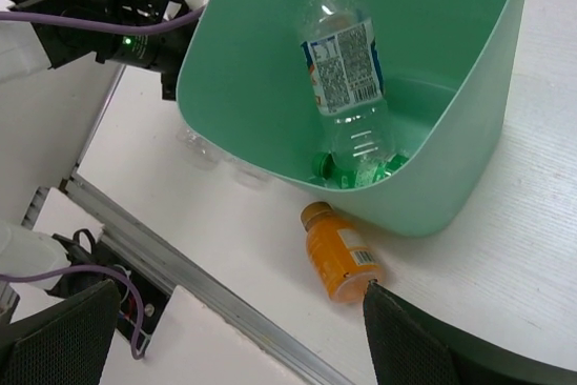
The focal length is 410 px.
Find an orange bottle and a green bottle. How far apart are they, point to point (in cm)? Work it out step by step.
Orange bottle: at (342, 259), depth ~ 43.2 cm
Green bottle: at (339, 170), depth ~ 45.0 cm
Difference across the image ~ 9.6 cm
Depth difference = 45.0 - 43.2 = 1.8 cm
Total distance = sqrt(difference across the image**2 + depth difference**2) = sqrt(9.6**2 + 1.8**2) = 9.8 cm
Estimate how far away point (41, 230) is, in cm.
81.7
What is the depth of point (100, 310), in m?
0.132
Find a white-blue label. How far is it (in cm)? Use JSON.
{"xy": [347, 73], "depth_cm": 36.9}
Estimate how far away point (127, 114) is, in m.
0.743
